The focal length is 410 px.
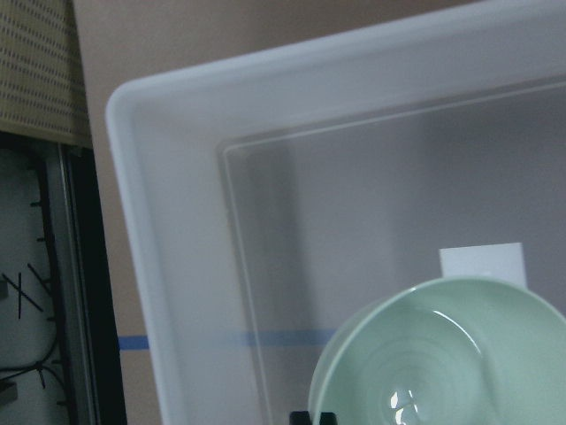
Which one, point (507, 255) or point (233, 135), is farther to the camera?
point (233, 135)

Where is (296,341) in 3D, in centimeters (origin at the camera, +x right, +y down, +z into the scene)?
(0.8, 8.1, 26.3)

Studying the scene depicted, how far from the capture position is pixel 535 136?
228 mm

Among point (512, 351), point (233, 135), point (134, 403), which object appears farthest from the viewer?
point (134, 403)

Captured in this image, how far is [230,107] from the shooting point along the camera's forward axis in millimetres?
237

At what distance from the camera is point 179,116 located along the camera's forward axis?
0.229 metres

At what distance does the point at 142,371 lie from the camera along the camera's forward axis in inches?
11.43

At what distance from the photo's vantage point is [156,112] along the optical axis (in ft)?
0.710

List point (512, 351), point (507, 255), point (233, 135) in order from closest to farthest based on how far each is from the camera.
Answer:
point (512, 351)
point (507, 255)
point (233, 135)

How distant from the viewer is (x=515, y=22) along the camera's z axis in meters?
0.194

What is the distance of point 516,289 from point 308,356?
0.129 meters

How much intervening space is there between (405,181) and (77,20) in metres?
0.261

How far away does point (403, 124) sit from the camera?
0.243 metres

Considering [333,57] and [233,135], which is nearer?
[333,57]

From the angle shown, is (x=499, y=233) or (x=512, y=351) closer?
(x=512, y=351)

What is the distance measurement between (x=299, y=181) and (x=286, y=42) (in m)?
0.088

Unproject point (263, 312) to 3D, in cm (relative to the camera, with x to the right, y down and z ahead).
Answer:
(-1.3, 6.3, 26.8)

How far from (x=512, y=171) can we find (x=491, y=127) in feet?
0.089

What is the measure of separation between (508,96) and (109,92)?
0.259 m

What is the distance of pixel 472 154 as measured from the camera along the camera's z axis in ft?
0.772

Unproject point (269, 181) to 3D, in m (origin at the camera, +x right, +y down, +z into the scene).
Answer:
(-0.009, -0.021, 0.261)

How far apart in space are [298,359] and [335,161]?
5.02 inches

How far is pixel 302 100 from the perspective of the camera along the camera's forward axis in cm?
24.3
